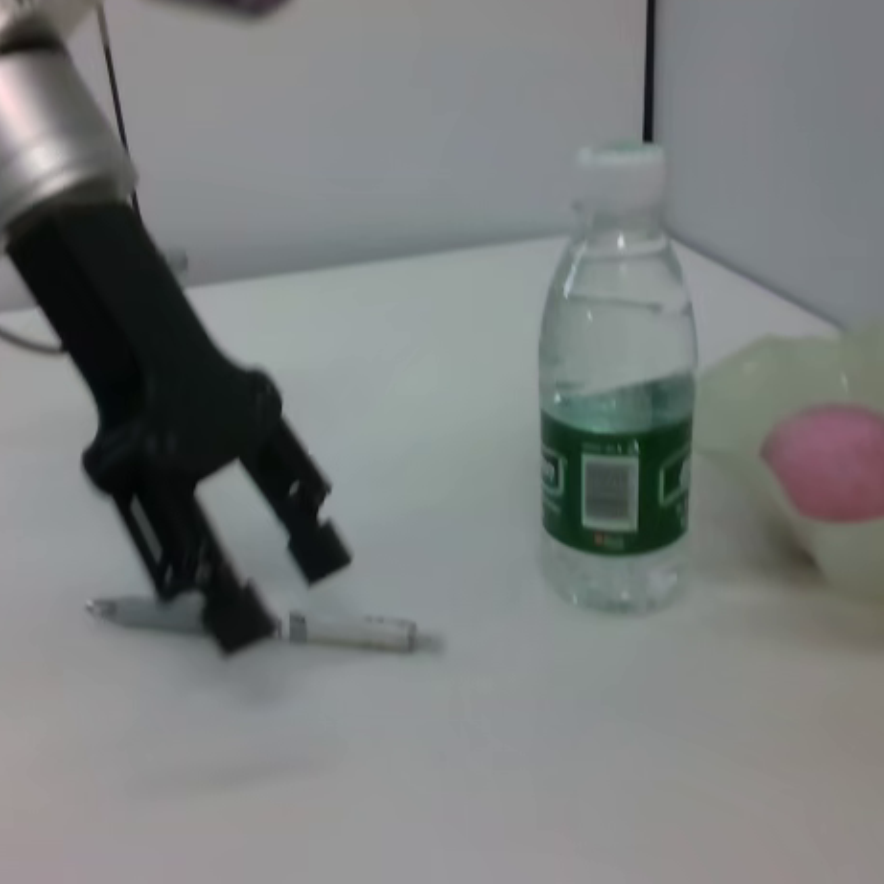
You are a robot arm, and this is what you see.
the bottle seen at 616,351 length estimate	183 millimetres
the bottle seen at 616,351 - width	57 millimetres
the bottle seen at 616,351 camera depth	422 millimetres
